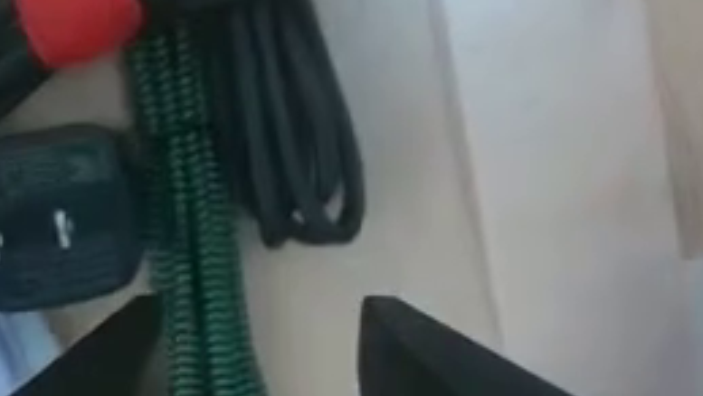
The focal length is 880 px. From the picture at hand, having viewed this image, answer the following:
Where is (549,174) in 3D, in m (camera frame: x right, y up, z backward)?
(0.043, 0.005, -0.209)

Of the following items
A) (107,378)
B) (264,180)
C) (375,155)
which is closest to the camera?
(107,378)

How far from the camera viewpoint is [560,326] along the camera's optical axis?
0.702 ft

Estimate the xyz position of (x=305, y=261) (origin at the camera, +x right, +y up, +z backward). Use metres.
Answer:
(-0.011, -0.014, -0.201)

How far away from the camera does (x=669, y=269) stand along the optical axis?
0.22 meters

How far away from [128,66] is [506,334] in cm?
10.5

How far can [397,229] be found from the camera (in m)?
0.20

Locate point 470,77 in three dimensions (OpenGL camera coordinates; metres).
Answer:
(0.025, 0.027, -0.202)

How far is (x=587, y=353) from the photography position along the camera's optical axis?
0.22 m

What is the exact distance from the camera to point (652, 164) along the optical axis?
8.35 inches

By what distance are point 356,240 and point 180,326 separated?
0.149 ft

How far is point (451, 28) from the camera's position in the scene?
0.20m

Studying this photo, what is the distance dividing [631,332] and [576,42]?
0.07 m

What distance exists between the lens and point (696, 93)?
0.21 meters

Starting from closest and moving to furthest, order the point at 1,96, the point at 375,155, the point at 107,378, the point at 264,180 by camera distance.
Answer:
the point at 107,378
the point at 1,96
the point at 264,180
the point at 375,155

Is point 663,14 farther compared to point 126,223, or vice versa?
point 663,14

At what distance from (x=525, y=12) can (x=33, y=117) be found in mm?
110

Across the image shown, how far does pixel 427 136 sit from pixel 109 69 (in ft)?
0.23

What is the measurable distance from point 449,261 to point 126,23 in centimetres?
9.5

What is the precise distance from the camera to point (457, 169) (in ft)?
0.67

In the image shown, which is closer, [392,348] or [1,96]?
[392,348]

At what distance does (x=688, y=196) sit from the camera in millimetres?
214

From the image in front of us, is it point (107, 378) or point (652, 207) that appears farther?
point (652, 207)
